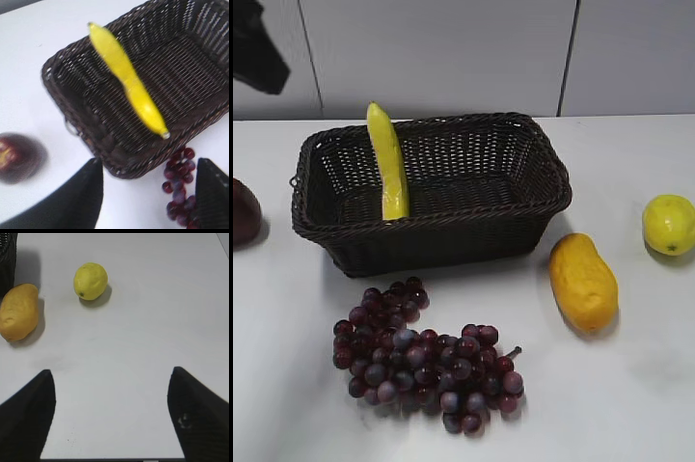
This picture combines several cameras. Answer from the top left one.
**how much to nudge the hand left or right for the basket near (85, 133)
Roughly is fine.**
Maybe 0.08 meters left.

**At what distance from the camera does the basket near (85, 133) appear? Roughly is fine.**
0.29 meters or so.

